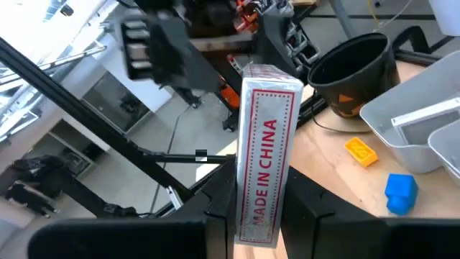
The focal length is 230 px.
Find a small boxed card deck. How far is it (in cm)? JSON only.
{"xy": [260, 150], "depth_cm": 7.8}
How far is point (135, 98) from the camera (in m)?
5.018
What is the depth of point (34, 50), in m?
3.476
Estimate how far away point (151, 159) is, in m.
0.673
